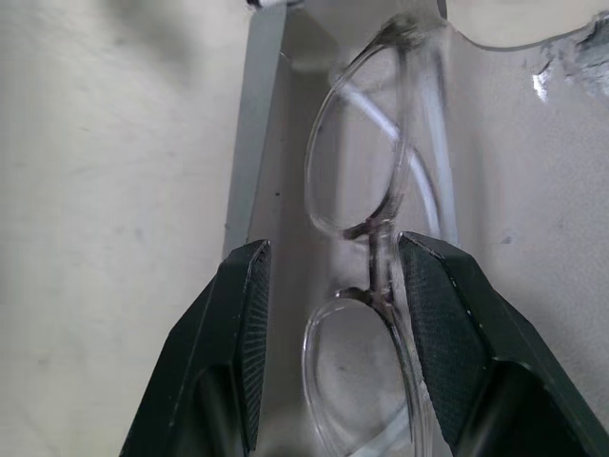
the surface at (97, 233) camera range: 0.148m
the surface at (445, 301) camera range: 0.073m
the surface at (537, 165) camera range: 0.100m
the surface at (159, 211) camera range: 0.140m
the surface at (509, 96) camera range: 0.099m
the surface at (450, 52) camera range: 0.110m
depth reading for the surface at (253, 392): 0.071m
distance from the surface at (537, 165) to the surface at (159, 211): 0.123m
